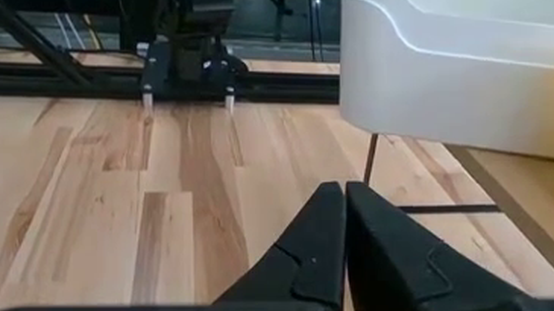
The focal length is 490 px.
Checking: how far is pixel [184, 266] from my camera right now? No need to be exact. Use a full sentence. From the viewpoint of this photo, pixel [184, 266] is 40 centimeters away.
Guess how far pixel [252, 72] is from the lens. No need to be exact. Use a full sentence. From the lens, pixel [252, 72] is about 74 centimeters away.
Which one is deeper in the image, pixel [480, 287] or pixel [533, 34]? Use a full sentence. Out of pixel [533, 34] and pixel [480, 287], the one further from the camera is pixel [533, 34].
